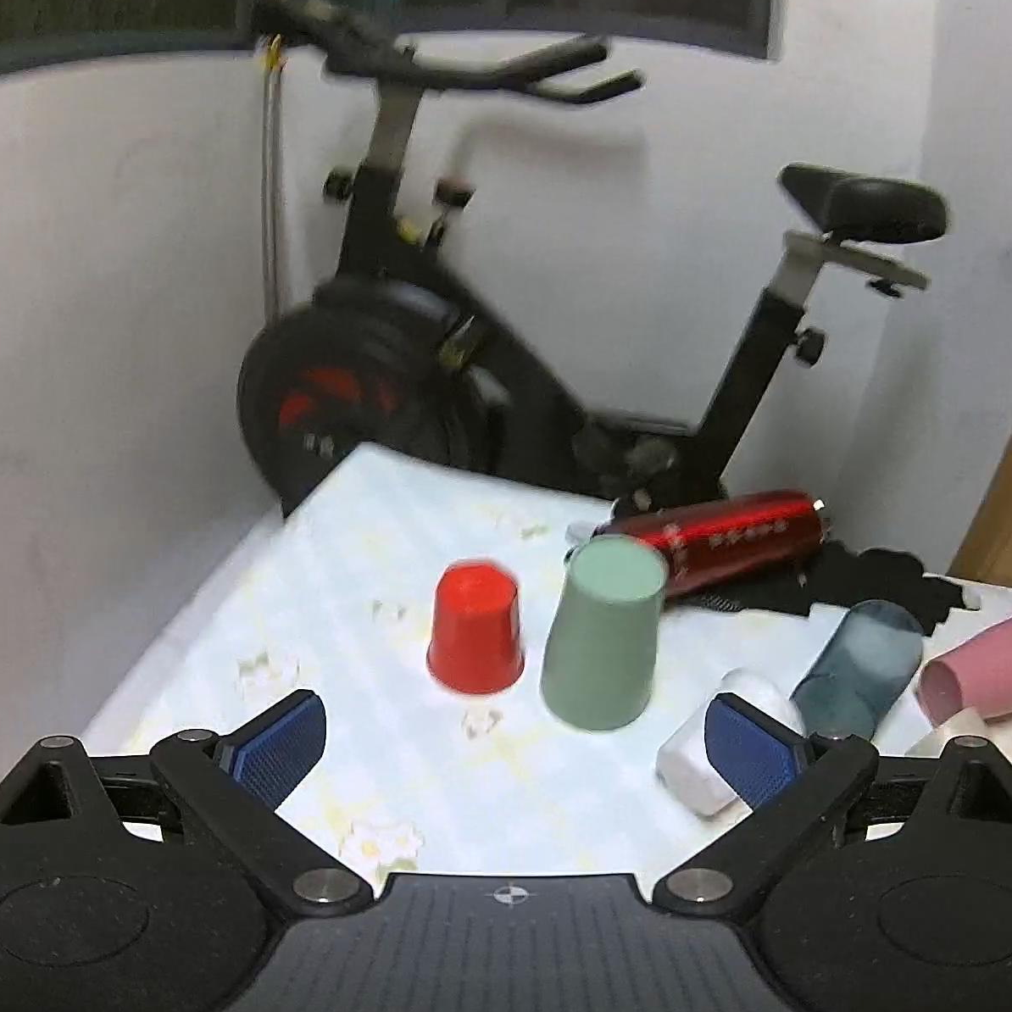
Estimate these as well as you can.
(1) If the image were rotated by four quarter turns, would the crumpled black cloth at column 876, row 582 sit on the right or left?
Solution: Right.
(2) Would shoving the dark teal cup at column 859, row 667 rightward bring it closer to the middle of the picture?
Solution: No.
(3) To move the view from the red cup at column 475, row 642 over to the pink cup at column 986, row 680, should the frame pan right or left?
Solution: Right.
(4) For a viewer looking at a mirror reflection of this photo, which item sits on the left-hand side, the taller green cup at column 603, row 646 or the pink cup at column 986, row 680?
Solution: The pink cup.
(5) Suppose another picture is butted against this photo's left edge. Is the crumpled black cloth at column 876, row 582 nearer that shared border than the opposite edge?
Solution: No.
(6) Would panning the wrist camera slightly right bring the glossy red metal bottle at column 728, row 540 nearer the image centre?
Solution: Yes.
